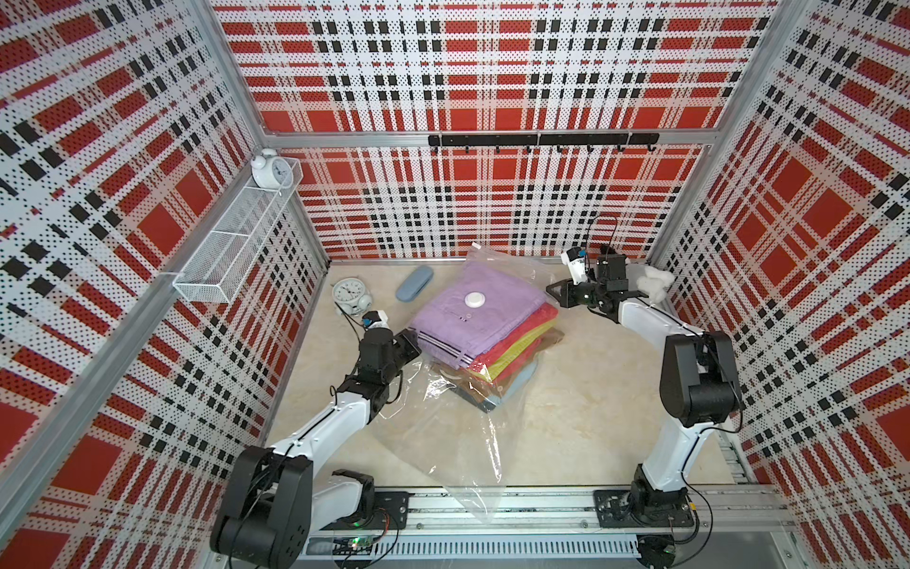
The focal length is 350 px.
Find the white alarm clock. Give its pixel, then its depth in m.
(273, 171), 0.817 m
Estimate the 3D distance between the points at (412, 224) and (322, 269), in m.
0.381
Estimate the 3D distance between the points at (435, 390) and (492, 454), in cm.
19.0
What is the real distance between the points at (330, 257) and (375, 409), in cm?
80.7
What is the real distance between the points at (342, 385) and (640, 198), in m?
1.006
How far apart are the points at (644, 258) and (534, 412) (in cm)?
74.3
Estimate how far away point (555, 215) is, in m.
1.165
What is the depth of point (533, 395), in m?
0.923
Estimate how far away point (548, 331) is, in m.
0.947
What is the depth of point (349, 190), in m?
1.062
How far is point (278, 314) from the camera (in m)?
1.006
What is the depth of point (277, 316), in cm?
99.8
